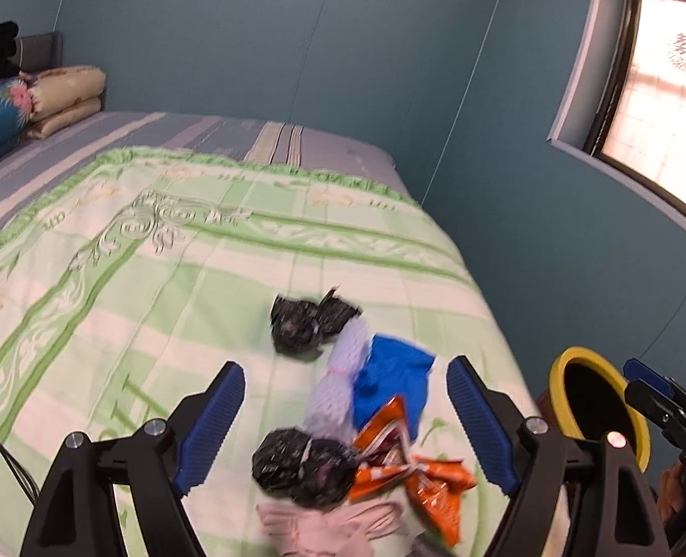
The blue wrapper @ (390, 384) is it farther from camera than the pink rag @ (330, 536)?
yes

